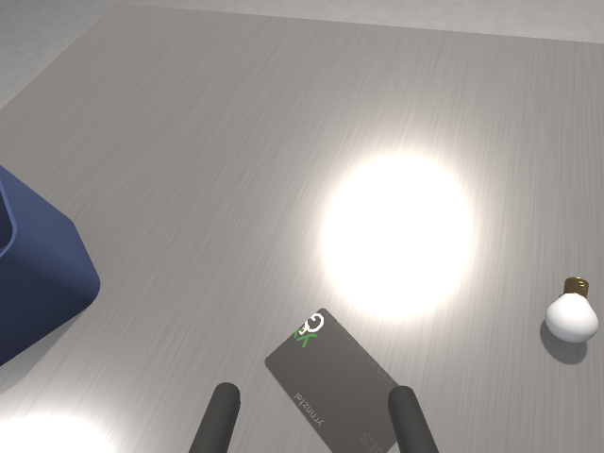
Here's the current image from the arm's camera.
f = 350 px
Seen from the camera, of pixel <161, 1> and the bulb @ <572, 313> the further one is pixel <161, 1>.
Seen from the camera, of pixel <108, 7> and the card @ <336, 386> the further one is pixel <108, 7>.
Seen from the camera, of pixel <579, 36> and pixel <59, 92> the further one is pixel <579, 36>.
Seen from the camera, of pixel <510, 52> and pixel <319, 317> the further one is pixel <510, 52>.
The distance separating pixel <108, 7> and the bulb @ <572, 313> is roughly 2.898 meters.
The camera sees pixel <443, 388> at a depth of 0.210 meters.
